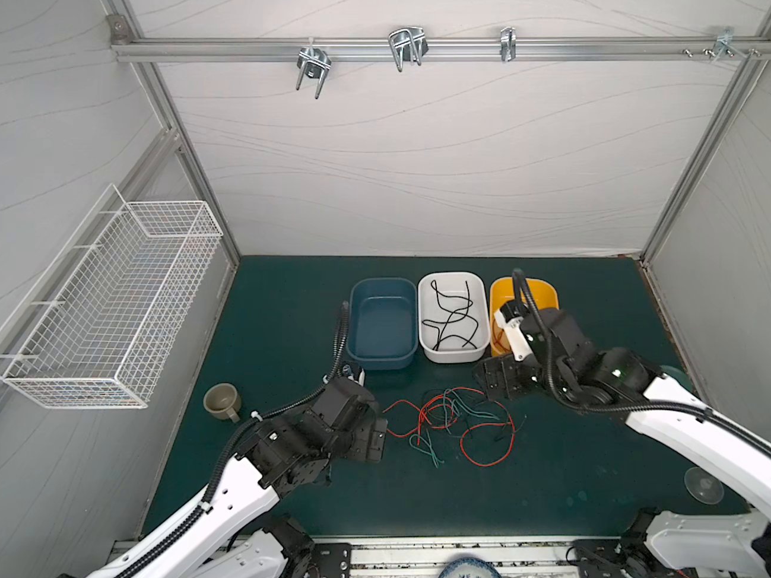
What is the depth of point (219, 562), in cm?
56.9
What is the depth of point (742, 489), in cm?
44.7
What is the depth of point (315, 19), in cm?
80.0
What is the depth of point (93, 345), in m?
0.669
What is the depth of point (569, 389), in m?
0.551
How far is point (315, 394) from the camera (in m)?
0.579
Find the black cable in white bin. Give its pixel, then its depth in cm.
(463, 314), 109.4 cm
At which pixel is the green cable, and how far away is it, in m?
(424, 445), 0.885 m
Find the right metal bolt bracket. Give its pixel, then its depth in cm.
(723, 44), 78.1 cm
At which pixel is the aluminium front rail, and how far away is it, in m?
(373, 564), 0.762 m
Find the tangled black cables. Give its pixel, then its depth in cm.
(417, 469), 86.2 cm
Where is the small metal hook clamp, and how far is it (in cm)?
(508, 50), 79.3 cm
